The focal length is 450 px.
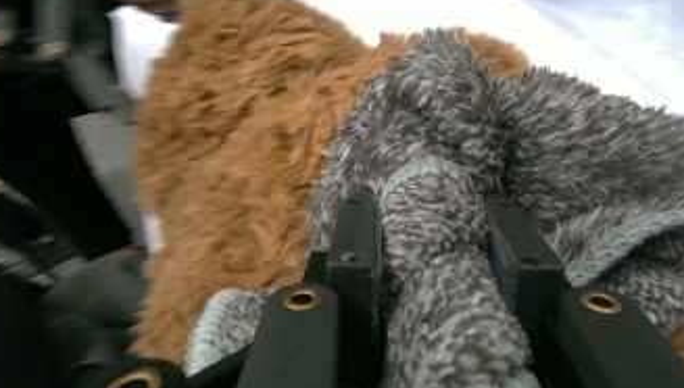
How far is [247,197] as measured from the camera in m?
0.17

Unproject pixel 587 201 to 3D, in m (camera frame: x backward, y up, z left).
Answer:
(-0.110, -0.002, -0.062)

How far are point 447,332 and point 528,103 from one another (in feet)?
0.25

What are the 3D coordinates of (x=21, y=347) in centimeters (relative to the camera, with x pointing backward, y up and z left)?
(-28.0, -9.0, 18.6)

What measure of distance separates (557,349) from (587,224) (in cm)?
5.1

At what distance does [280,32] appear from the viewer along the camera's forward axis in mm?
191

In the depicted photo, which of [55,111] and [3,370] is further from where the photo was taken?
[55,111]

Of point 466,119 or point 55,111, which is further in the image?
point 55,111

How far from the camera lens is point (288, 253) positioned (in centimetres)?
15.4

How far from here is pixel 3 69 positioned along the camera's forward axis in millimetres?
401

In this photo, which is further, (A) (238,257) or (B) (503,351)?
(A) (238,257)

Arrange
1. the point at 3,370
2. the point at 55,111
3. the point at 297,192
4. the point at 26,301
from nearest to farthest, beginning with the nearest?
the point at 297,192
the point at 3,370
the point at 26,301
the point at 55,111

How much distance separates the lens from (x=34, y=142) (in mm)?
449

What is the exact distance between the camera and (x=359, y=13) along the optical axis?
38.3 cm

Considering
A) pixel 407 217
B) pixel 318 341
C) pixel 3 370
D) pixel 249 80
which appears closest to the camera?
pixel 318 341

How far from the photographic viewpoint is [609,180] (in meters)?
0.11

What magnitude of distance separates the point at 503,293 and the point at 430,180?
2.6 centimetres

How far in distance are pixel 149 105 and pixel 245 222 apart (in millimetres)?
74

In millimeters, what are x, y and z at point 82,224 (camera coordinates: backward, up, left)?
(-527, -34, 287)

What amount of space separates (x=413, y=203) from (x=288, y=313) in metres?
0.03

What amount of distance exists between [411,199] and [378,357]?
30mm

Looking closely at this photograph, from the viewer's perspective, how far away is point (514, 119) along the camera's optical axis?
0.12m

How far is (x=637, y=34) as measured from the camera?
0.28m
